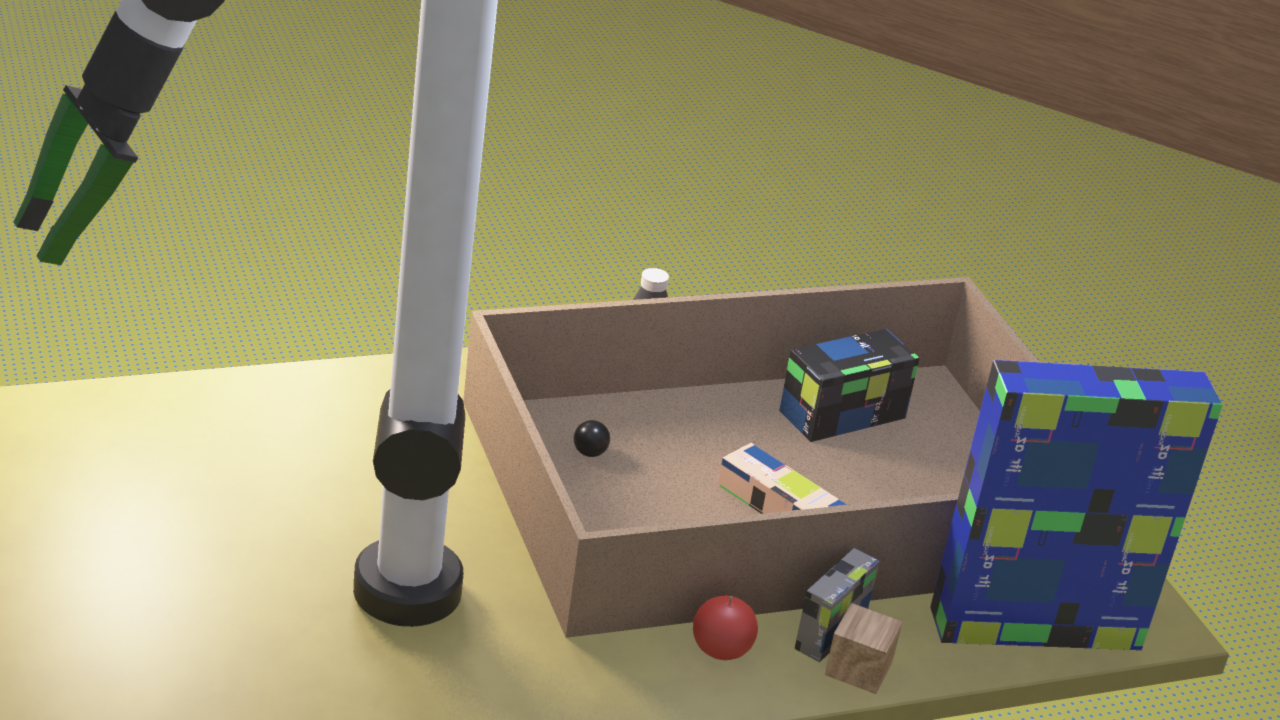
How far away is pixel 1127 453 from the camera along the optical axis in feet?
6.520

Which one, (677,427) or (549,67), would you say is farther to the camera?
(549,67)

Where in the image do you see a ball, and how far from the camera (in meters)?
(591, 438), 2.260 meters

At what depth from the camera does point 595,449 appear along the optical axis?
226.4cm

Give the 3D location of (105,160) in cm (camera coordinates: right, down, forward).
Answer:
(-44.5, -16.6, 176.5)

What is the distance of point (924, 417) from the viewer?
243.0 centimetres

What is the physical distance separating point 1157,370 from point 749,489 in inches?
18.07

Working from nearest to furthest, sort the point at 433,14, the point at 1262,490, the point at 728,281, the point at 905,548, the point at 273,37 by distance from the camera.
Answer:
the point at 433,14 → the point at 905,548 → the point at 1262,490 → the point at 728,281 → the point at 273,37

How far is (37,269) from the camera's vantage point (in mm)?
4174

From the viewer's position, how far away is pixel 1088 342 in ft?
14.555

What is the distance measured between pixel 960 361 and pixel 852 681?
1.911ft

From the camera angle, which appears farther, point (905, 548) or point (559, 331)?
point (559, 331)

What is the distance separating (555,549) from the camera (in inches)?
80.60

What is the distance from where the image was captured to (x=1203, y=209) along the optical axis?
16.461 feet

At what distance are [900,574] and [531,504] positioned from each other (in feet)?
1.240

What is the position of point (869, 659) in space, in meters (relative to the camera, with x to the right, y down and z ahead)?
(0.217, 0.284, 2.007)

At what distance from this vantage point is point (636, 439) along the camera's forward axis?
2323 mm

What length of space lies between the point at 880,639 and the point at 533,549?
1.182 feet
